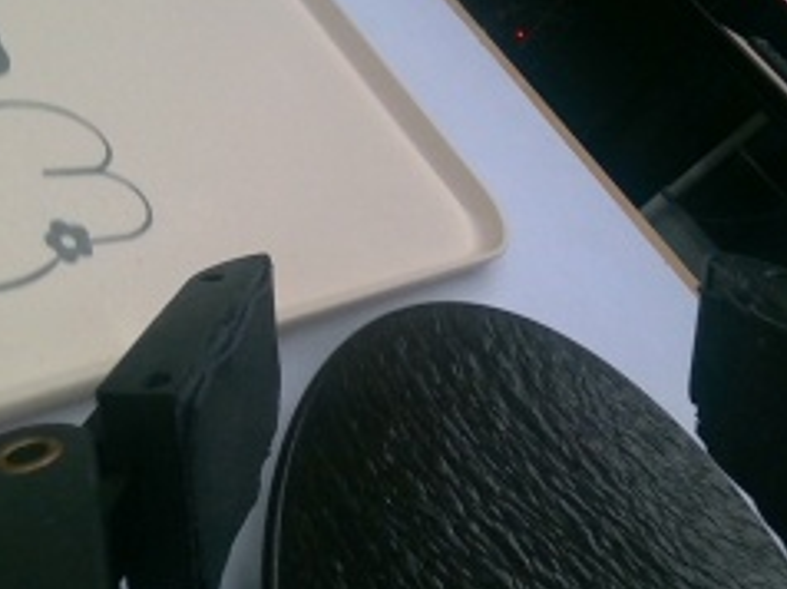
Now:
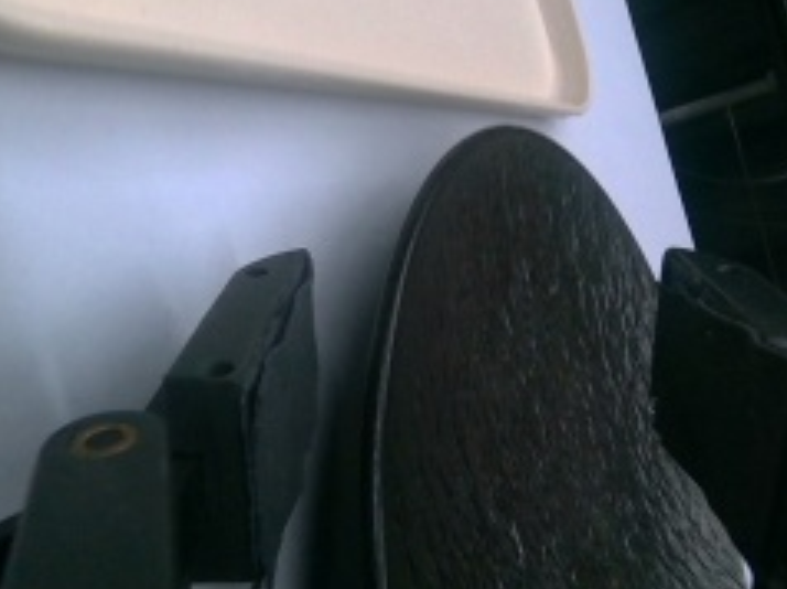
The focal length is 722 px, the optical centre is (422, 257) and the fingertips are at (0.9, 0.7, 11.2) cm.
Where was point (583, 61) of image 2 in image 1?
[495, 210]
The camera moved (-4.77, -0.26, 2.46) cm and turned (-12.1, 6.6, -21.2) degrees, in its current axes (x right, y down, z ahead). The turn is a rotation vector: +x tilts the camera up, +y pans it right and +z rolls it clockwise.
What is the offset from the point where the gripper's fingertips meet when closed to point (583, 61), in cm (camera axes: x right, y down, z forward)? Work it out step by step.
In image 1: (495, 210)
Lens distortion: small
Corrected for the turn = (495, 210) rotated by (12.1, -6.6, 21.2) degrees = (455, 72)
Shift in x = 455 - 583 = -128 px
Pixels from centre = 455 - 422 = 33 px
Depth = (focal length * move right - pixels from centre * move ahead) / shift = (722 * (-4.77) - 33 * 2.46) / (-128) = (-3443.94 - 81.18) / (-128) = -3525.12 / (-128) = 27.5 cm
Right of the camera = (x - centre x) * depth / focal length = (583 - 422) * 27.5 / 722 = 6.1 cm
Down from the camera = (y - centre y) * depth / focal length = (61 - 257) * 27.5 / 722 = -7.5 cm
From the fingertips = (right, down, depth) - fingertips = (6.1, -7.5, 27.5) - (0.9, 0.7, 11.2) = (5.2, -8.2, 16.3) cm
Between the fingers? no
